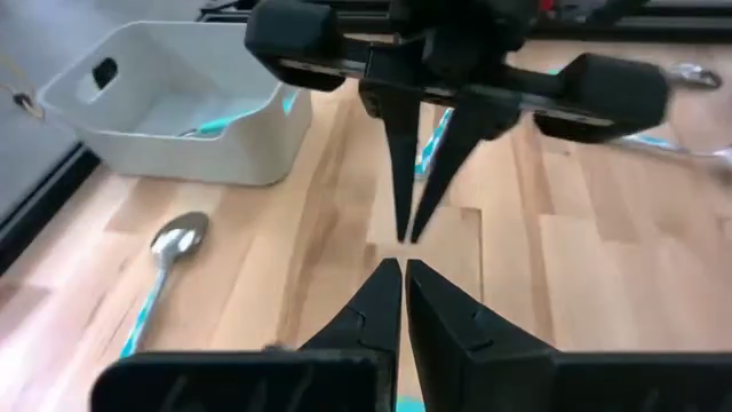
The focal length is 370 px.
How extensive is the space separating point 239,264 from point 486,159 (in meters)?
0.228

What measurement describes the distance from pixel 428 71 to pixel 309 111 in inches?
8.60

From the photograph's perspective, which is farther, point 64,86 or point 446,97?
point 64,86

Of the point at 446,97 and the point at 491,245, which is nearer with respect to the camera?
the point at 446,97

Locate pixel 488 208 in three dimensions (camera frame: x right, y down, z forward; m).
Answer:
(0.097, -0.001, 0.300)

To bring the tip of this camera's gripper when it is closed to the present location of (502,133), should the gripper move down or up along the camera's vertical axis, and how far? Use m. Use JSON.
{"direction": "up", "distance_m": 0.058}

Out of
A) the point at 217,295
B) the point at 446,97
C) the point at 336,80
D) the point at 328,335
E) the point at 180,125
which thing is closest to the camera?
the point at 328,335

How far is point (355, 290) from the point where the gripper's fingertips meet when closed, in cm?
15.7

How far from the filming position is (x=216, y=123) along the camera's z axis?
14.31 inches

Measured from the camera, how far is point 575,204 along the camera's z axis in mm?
298

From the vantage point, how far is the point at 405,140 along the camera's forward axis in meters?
0.180

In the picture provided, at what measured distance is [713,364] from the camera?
3.5 centimetres

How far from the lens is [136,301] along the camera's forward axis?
0.862 feet

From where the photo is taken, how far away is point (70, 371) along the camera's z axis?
0.234m

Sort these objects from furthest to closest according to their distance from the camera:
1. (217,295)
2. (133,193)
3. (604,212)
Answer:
(133,193) → (604,212) → (217,295)

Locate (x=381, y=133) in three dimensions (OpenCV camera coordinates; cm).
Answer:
(1.2, -7.5, 36.4)

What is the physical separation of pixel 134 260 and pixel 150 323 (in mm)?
60

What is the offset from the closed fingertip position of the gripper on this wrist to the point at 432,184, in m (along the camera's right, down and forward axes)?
(0.021, -0.031, 0.072)

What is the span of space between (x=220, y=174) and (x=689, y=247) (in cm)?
36.8

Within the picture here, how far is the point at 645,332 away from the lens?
232mm

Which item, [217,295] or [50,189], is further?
[50,189]

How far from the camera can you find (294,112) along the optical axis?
0.318 m

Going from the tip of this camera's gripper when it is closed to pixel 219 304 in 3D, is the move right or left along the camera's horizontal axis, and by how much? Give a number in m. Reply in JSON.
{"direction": "left", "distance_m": 0.115}

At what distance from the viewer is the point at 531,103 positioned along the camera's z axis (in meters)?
0.173

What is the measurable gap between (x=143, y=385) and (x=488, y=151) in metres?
0.340

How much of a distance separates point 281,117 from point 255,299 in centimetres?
14.0

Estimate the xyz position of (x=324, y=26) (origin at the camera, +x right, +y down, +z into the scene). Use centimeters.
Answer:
(-2.1, -8.4, 16.9)
